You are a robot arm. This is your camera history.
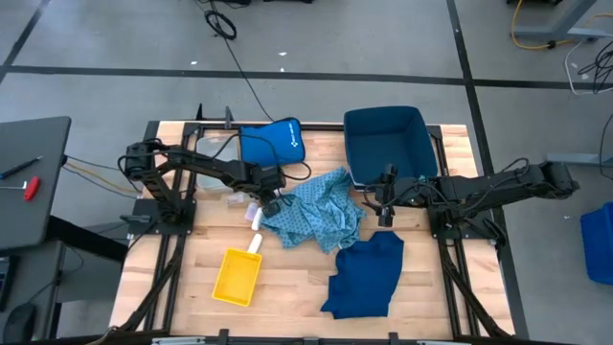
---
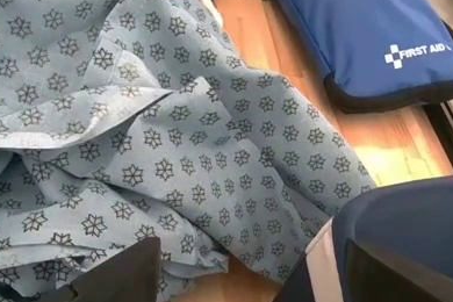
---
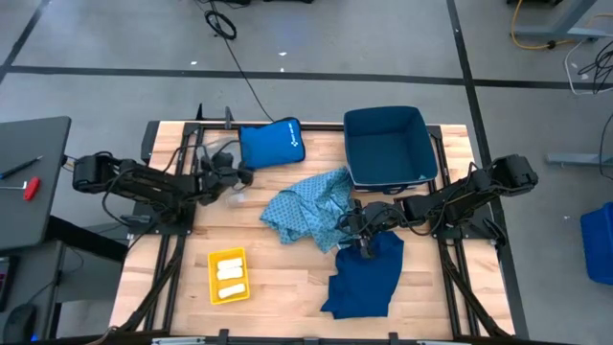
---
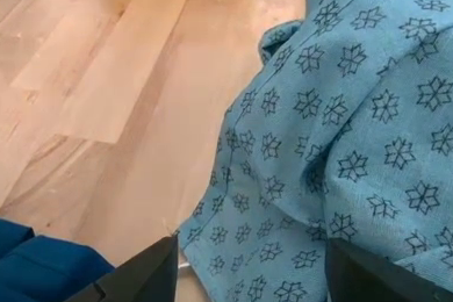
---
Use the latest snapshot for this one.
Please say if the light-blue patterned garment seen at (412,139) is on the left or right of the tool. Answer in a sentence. To grasp the light-blue patterned garment seen at (412,139), the jaws have to slide right.
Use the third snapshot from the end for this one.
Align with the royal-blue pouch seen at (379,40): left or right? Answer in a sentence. To reach the royal-blue pouch seen at (379,40), the hand has to go right.
